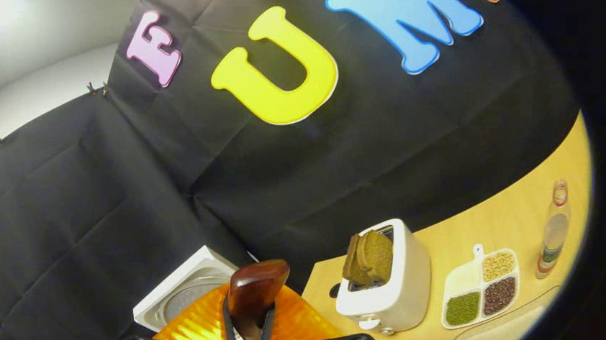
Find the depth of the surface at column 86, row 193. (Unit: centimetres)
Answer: Close to 66.2 cm.
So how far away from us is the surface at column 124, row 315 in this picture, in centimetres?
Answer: 57.2 cm, roughly.
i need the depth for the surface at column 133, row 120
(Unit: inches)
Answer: The depth is 28.8 in.
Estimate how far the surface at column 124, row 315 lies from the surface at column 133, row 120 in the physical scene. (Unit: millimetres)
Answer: Best guess: 972 mm.
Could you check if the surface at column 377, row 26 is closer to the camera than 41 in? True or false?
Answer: true
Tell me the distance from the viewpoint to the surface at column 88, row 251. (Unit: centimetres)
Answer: I'd estimate 57.8 cm.
